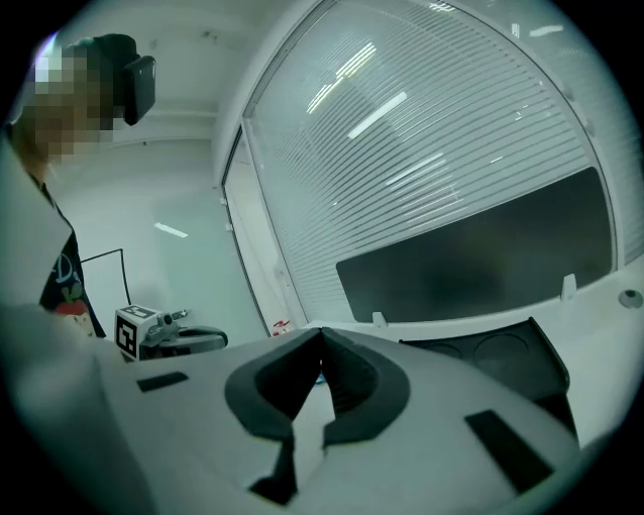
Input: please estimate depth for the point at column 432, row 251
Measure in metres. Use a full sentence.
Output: In camera coordinates, the point at column 432, row 251 has a depth of 0.32 m.
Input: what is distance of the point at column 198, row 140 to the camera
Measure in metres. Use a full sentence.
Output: Relative to the camera, the point at column 198, row 140 sits at a depth of 1.46 m.
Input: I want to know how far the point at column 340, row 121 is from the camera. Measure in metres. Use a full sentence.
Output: Relative to the camera, the point at column 340, row 121 sits at a depth of 0.43 m.
